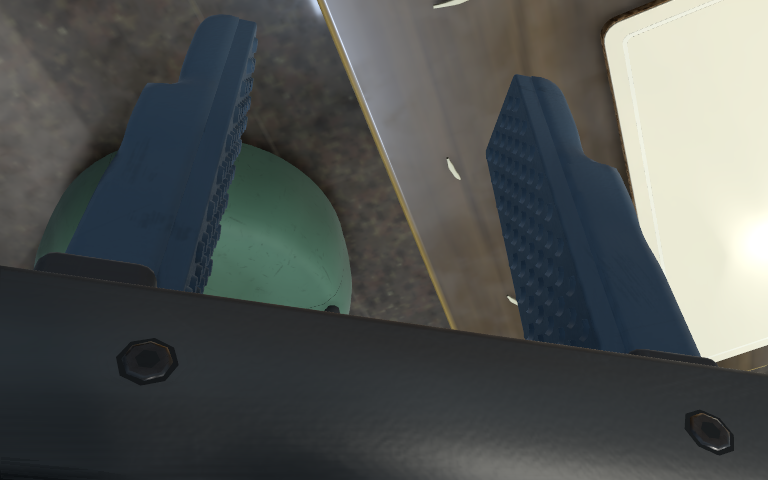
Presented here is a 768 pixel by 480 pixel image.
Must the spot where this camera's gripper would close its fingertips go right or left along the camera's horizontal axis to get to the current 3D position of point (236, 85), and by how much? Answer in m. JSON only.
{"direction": "left", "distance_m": 0.023}

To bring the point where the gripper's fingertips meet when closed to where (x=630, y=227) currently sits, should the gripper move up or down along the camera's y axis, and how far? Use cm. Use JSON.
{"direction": "down", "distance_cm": 2.9}

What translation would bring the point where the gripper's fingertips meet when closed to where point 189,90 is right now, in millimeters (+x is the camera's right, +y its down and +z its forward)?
(-29, 7, -36)

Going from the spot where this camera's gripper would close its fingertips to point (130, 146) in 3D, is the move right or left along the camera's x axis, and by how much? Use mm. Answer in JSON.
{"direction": "left", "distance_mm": 34}

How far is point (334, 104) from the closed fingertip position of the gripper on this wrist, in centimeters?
107.4

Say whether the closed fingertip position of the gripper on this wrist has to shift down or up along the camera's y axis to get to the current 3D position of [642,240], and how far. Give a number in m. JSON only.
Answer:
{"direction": "down", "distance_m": 0.031}

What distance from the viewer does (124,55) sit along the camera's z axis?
1102 mm

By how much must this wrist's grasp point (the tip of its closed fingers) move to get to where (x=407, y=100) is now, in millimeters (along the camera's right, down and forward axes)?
(12, -37, 202)

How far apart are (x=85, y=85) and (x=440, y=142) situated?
919 millimetres

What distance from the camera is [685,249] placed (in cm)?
43.6

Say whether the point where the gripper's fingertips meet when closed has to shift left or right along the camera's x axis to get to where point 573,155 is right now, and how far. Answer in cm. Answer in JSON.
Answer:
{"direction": "right", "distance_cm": 3.4}

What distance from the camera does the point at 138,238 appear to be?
87 mm

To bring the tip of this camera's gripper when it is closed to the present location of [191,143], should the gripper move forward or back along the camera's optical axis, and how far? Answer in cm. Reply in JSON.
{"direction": "back", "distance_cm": 4.6}

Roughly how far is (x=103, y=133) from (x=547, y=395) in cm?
122.6

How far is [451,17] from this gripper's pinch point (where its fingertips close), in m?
0.193

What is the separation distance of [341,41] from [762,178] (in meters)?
0.250

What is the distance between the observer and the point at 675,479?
0.204 feet

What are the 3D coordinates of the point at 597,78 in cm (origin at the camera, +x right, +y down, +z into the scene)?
(10.5, -7.9, 35.7)

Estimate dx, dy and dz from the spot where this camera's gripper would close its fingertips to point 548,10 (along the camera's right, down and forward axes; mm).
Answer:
(76, -74, 181)

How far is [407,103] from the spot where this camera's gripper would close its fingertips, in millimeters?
207
